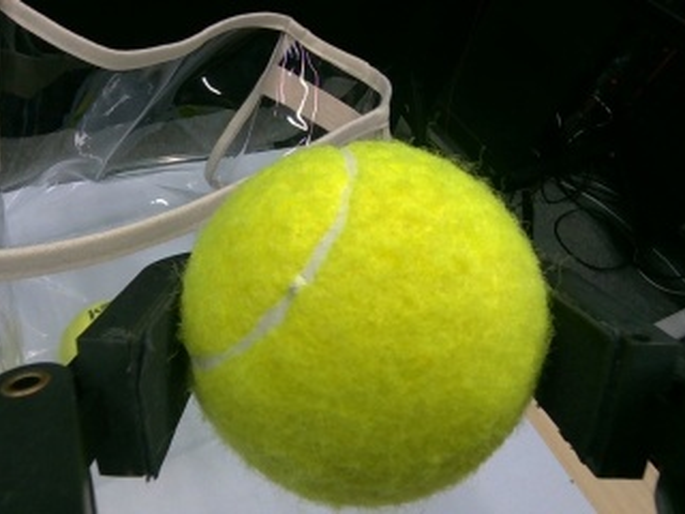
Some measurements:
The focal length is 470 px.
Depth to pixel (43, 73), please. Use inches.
9.8 inches

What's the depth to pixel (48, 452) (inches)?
2.0 inches

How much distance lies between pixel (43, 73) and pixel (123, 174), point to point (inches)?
5.7 inches

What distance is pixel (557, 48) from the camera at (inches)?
51.8 inches

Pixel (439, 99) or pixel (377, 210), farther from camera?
Pixel (439, 99)

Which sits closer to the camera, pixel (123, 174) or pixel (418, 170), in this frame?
Pixel (418, 170)

